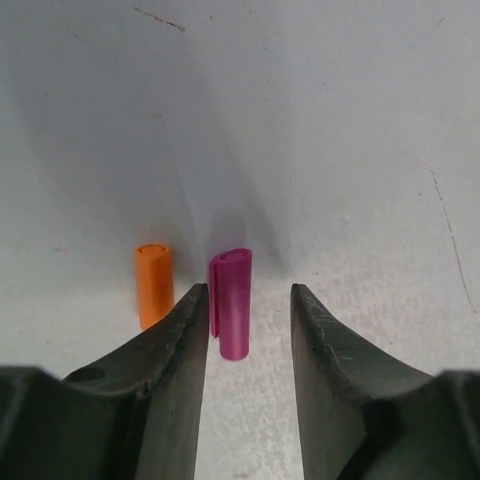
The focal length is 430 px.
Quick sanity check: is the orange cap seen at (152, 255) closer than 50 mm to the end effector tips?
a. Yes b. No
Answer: a
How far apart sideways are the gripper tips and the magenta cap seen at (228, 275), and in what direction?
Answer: left: 7 mm
